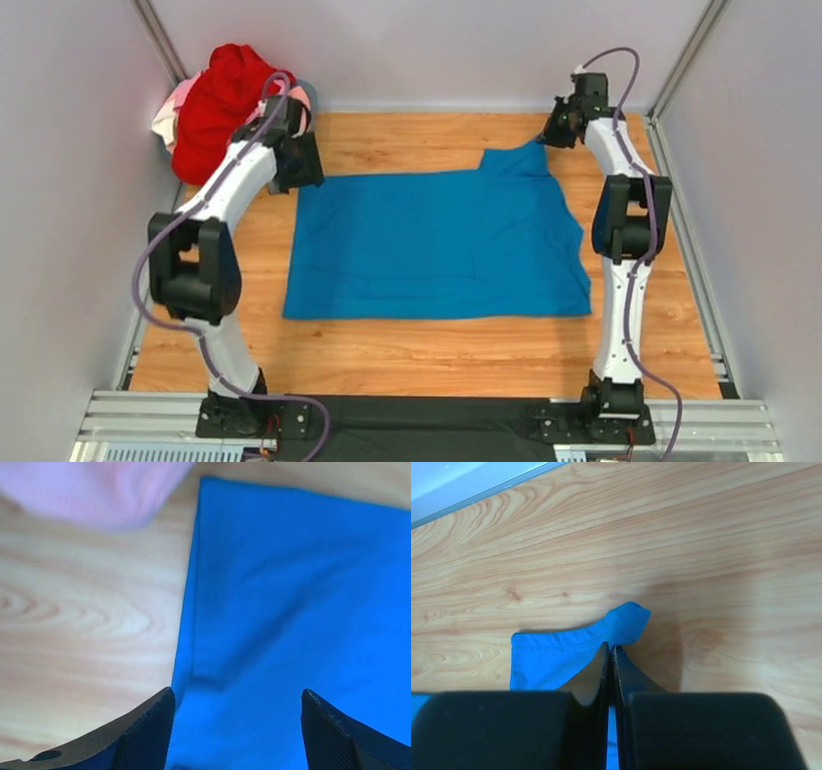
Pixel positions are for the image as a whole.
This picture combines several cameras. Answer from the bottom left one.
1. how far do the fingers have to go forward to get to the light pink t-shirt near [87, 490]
6.5 cm
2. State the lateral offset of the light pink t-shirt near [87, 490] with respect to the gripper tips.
left 6.7 cm
